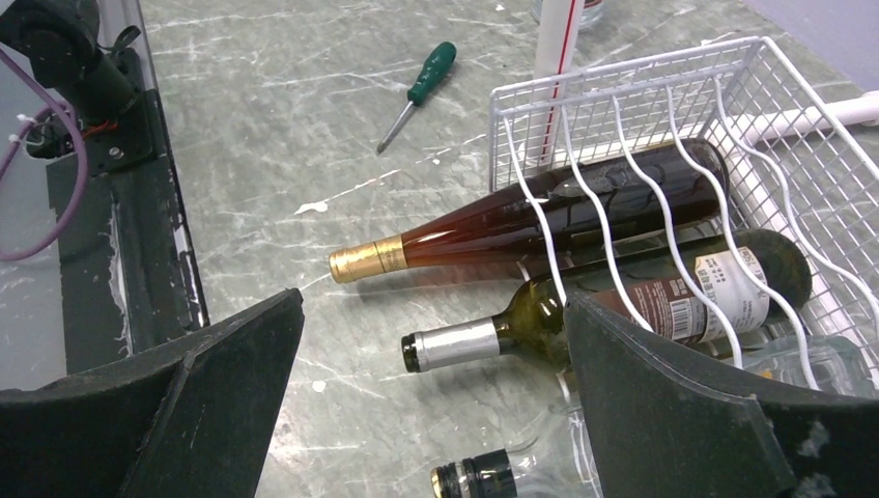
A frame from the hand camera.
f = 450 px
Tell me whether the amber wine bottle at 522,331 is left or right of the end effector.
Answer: right
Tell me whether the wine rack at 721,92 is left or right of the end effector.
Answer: right
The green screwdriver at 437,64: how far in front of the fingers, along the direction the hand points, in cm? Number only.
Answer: 39.9
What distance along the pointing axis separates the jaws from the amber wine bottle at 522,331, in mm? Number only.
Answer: 78
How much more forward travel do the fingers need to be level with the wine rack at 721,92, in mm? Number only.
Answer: 236
